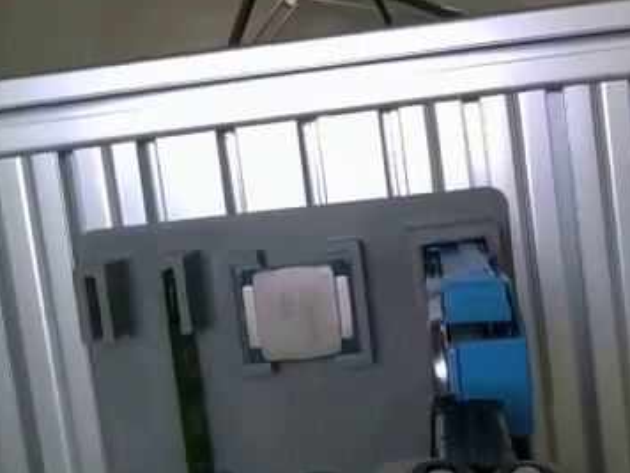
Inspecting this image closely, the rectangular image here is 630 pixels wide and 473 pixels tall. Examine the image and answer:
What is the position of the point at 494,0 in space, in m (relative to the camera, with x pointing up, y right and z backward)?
(0.364, 0.277, -1.047)

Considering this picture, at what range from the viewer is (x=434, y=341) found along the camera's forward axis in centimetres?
20.1

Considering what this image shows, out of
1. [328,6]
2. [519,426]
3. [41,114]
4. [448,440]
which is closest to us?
[448,440]

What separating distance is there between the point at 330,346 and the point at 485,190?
10.2cm

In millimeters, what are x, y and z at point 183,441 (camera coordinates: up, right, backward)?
(-90, -57, -320)

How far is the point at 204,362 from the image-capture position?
34.3 cm

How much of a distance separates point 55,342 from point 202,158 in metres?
0.12

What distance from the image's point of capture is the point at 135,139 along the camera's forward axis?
0.35m

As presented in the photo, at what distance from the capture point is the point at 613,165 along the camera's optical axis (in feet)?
1.05

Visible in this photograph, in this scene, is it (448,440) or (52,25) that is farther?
(52,25)

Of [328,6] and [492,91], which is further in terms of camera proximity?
[328,6]

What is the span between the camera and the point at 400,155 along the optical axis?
33.3 cm

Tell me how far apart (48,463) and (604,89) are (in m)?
0.33

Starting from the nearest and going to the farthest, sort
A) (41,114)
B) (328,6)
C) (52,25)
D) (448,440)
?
(448,440)
(41,114)
(328,6)
(52,25)

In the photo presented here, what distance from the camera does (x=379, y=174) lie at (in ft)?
1.09

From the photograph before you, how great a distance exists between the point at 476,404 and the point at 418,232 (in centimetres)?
15.8

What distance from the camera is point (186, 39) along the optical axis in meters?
1.14

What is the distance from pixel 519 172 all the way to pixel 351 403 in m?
0.14

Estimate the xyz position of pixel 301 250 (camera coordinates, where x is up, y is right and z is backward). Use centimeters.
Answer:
(-0.6, -0.5, -33.1)

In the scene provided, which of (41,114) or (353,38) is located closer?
(353,38)

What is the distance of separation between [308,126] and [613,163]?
0.482ft

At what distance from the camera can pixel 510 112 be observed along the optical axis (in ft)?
1.06

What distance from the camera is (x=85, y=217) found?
1.165ft
